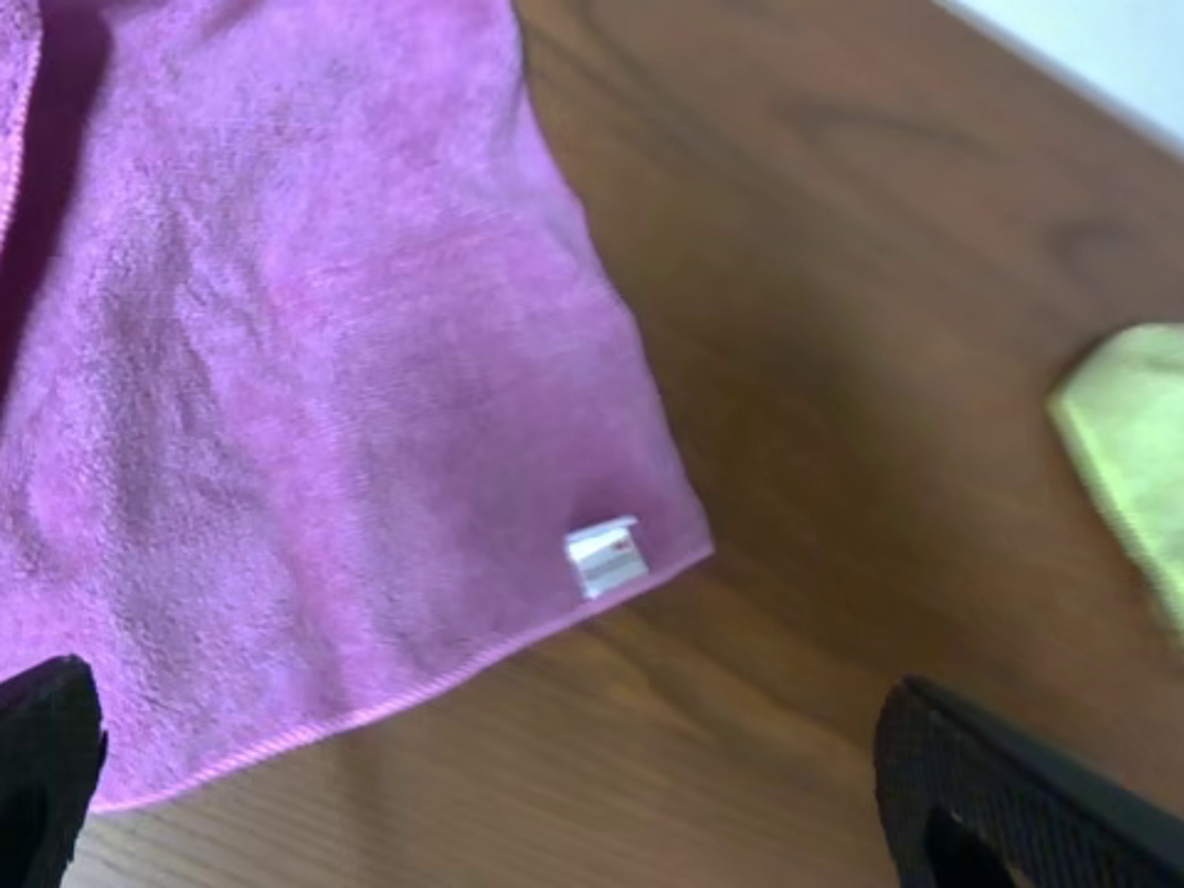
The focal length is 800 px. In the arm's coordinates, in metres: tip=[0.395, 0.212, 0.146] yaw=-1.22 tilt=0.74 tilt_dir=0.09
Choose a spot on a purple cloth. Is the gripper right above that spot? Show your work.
Purple cloth: pixel (275, 445)
Going straight down, the gripper lands at: (365, 697)
Offset right in the picture: about -0.031 m
Offset up in the picture: about 0.074 m
Picture right, in the arm's axes = (cos(yaw), sin(yaw)) = (cos(-1.22), sin(-1.22)) = (0.344, -0.939)
Picture up, in the arm's axes = (-sin(yaw), cos(yaw)) = (0.939, 0.344)
Move = offset right * picture right + offset up * picture up = -0.031 * (0.344, -0.939) + 0.074 * (0.939, 0.344) = (0.059, 0.055) m
Goal = tip + move = (0.395, 0.212) + (0.059, 0.055) = (0.454, 0.267) m
Distance to move = sqrt(0.059^2 + 0.055^2) = 0.081 m
Lined up (within 0.02 m)? 0.081 >= 0.02, so no
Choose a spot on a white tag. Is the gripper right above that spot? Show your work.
White tag: pixel (603, 553)
Going straight down, the gripper lands at: (365, 697)
Offset right in the picture: about 0.076 m
Offset up in the picture: about 0.046 m
Picture right, in the arm's axes = (cos(yaw), sin(yaw)) = (cos(-1.22), sin(-1.22)) = (0.344, -0.939)
Picture up, in the arm's axes = (-sin(yaw), cos(yaw)) = (0.939, 0.344)
Move = offset right * picture right + offset up * picture up = 0.076 * (0.344, -0.939) + 0.046 * (0.939, 0.344) = (0.069, -0.056) m
Goal = tip + move = (0.395, 0.212) + (0.069, -0.056) = (0.464, 0.156) m
Distance to move = sqrt(0.069^2 + (-0.056)^2) = 0.089 m
Lined up (within 0.02 m)? 0.089 >= 0.02, so no
